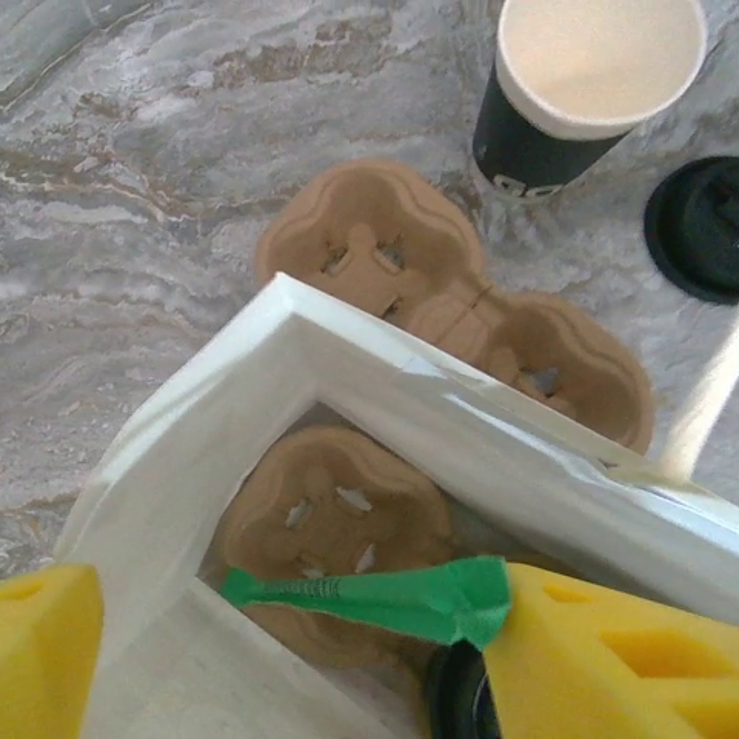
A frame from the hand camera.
- If a printer prints this photo starting from its top edge, which of the black lid at (707, 211) or the dark-walled paper cup at (584, 68) gets printed first?
- the dark-walled paper cup
- If a divider were set up midway between the black lid at (707, 211) and the dark-walled paper cup at (584, 68), which compartment would the dark-walled paper cup at (584, 68) end up in, from the camera's view: right or left?
- left
- In the camera's view, shifting the gripper which way, left or right, would widen the sideways gap to the dark-walled paper cup at (584, 68)?
- left
